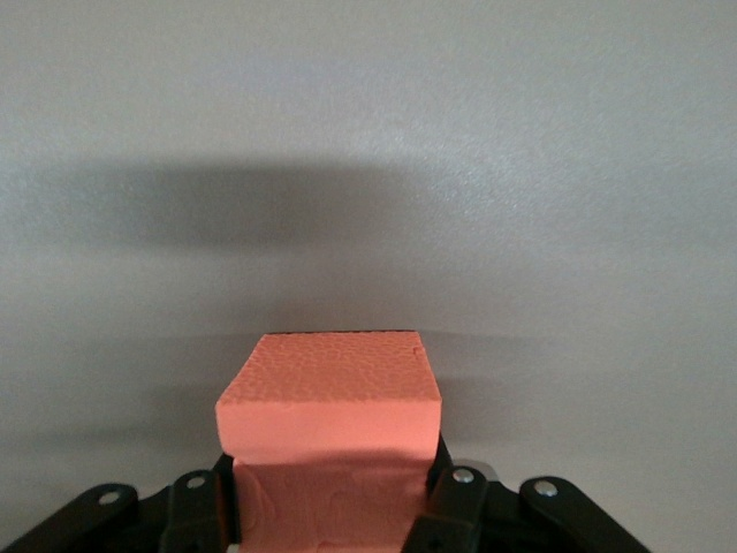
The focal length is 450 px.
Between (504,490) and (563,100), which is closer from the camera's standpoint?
(504,490)

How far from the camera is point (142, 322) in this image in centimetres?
16.3

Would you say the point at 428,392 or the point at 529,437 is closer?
the point at 428,392

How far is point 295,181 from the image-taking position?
0.509 ft

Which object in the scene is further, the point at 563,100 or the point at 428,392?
the point at 563,100

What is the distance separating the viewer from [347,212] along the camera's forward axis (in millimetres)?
157

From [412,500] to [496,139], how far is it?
0.119 metres

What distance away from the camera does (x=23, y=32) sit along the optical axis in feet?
0.476

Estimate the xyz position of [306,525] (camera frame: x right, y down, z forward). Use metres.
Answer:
(-0.018, 0.070, 0.126)

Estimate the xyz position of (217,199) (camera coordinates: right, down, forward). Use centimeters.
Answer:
(-5.4, -2.7, 15.6)

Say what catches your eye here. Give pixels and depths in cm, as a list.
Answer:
- block (329, 444): 12.1 cm

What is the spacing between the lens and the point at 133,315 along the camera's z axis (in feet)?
0.532

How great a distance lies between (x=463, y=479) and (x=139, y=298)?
126 mm

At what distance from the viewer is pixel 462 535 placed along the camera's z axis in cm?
9.1

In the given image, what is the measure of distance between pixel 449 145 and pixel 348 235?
47 mm

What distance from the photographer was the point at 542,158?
15.5 cm

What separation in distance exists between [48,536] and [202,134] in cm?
12.0

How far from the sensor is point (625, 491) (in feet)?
0.588
